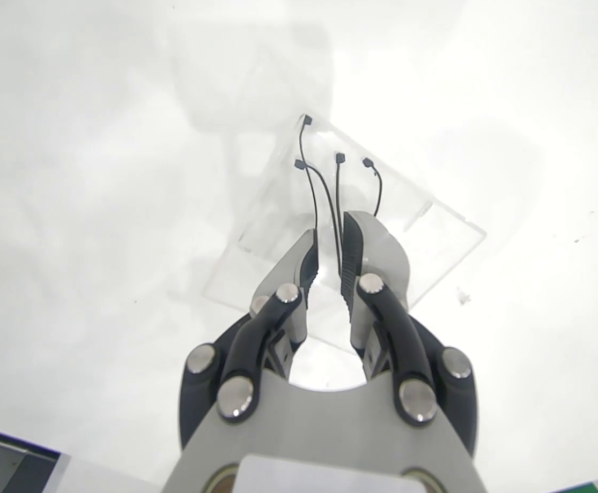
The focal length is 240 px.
1. I'd like to know which is nearer the camera: the surface at <173, 98> or the surface at <435, 274>.
the surface at <173, 98>
2. What's the range from the camera to the surface at <571, 425>?
0.246 m
3. depth of the surface at <567, 192>
0.120 m
4. Work out how far the surface at <293, 277> is from the camera's viewpoint.
0.097 m
